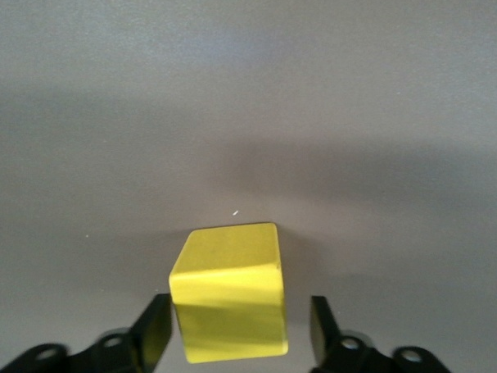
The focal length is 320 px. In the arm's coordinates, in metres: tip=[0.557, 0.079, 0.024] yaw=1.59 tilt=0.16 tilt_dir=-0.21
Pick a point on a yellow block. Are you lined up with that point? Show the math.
Yellow block: pixel (230, 292)
Where the gripper would land: (243, 310)
Gap right in the picture ≈ -0.004 m
Gap up in the picture ≈ 0.022 m
Picture right, in the arm's axes = (cos(yaw), sin(yaw)) = (cos(1.59), sin(1.59)) = (-0.019, 1.000)
Picture up, in the arm's axes = (-sin(yaw), cos(yaw)) = (-1.000, -0.019)
Move = gap right * picture right + gap up * picture up = -0.004 * (-0.019, 1.000) + 0.022 * (-1.000, -0.019) = (-0.022, -0.004) m
Goal = tip + move = (0.557, 0.079) + (-0.022, -0.004) = (0.535, 0.075) m
Distance to move = sqrt((-0.022)^2 + (-0.004)^2) = 0.022 m
Lined up (within 0.02 m)? 0.022 >= 0.02, so no
